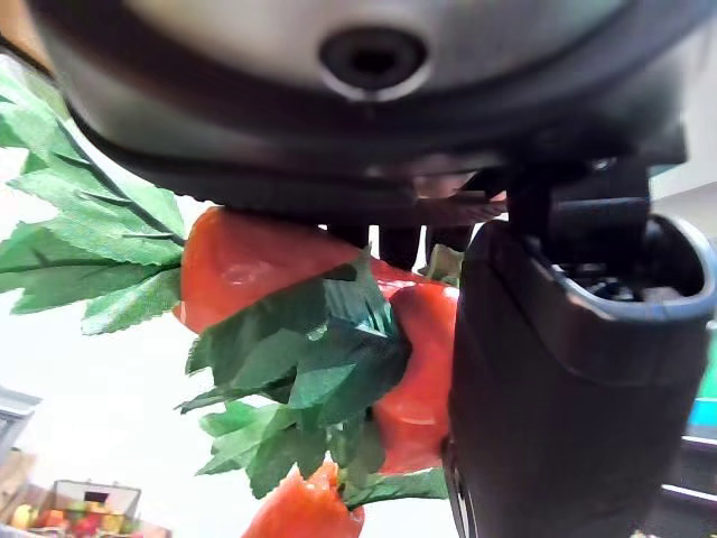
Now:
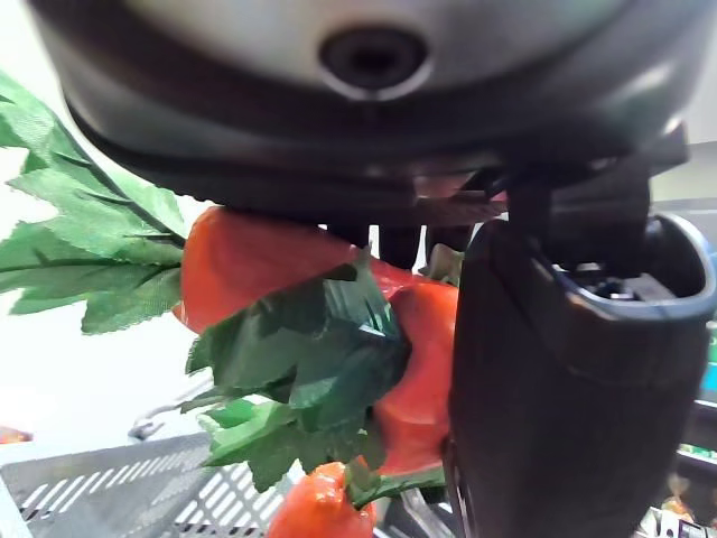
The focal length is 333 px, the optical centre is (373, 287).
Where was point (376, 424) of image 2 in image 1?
moved
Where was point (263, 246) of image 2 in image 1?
moved
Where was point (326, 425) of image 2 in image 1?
on the gripper
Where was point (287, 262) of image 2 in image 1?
moved
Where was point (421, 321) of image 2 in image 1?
moved
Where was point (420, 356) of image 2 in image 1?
moved
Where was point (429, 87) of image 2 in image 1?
on the gripper
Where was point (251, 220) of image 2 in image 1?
on the gripper
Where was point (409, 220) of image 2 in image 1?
on the gripper
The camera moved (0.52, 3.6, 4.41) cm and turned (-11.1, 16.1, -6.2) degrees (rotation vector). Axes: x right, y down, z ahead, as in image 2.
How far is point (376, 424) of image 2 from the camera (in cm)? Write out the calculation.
Same point in image 1: it moved, so can't triangulate
Estimated depth: about 9.1 cm
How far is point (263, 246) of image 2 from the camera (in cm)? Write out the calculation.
Same point in image 1: it moved, so can't triangulate
Estimated depth: about 7.6 cm
